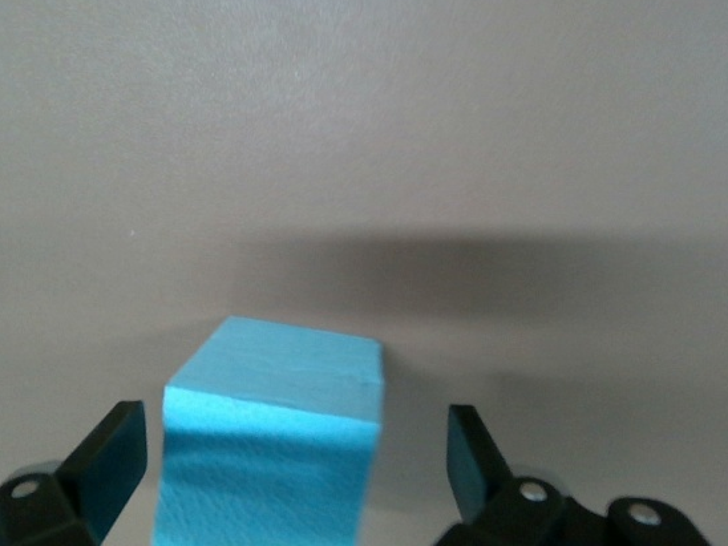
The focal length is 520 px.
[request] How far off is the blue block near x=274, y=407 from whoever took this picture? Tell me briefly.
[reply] I'd say 0.137 meters.
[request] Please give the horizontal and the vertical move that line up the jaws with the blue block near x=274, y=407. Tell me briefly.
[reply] Shift it 0.006 meters left and 0.015 meters up.
